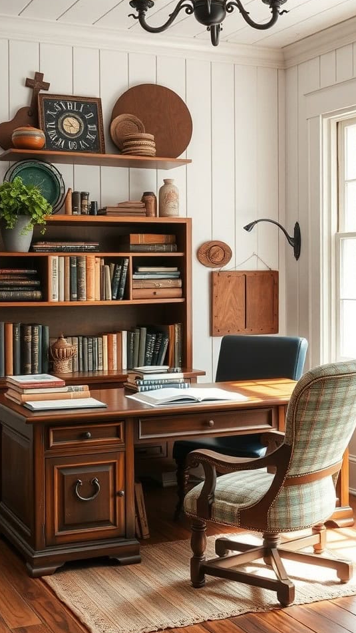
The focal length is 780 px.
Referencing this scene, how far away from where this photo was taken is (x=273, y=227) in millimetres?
5409

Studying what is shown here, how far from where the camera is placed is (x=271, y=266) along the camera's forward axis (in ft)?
17.7

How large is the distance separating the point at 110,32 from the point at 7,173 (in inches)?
43.8

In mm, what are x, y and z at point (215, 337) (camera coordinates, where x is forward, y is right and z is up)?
(5250, 251, -141)

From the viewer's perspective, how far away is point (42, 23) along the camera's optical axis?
465cm

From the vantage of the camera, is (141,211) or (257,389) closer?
(257,389)

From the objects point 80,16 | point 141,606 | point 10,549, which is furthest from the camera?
point 80,16

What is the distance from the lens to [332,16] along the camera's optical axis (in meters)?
4.61

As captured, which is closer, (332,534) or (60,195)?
(332,534)

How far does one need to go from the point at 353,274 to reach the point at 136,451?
1.76 meters

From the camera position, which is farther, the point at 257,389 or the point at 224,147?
the point at 224,147

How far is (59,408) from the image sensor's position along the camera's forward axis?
3378mm

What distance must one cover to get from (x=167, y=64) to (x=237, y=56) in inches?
20.1

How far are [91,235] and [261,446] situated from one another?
5.80 ft

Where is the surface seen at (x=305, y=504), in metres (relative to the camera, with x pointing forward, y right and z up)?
(3.04, 0.49, -0.73)

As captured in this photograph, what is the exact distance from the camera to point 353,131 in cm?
490

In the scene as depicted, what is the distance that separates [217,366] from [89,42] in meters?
2.15

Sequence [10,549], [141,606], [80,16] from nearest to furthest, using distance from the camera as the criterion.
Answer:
[141,606], [10,549], [80,16]

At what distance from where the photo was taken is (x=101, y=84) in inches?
192

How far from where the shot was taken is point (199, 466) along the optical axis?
4.88m

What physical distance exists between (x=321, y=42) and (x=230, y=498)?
3159mm

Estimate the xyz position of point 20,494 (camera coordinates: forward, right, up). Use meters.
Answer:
(3.59, -0.72, -0.82)

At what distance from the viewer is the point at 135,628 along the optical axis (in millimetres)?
2851
